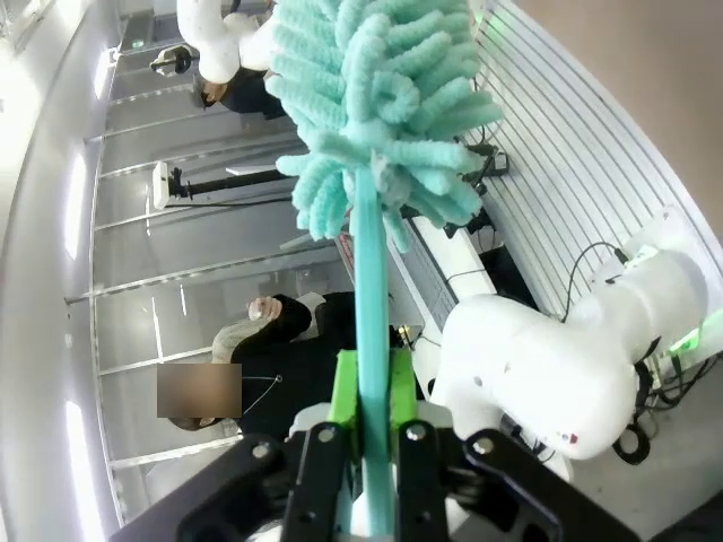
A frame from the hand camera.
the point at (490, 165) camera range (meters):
0.841
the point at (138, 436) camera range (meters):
2.357
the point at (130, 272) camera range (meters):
2.836
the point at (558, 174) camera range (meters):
0.722
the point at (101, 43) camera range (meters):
3.543
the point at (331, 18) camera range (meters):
0.125
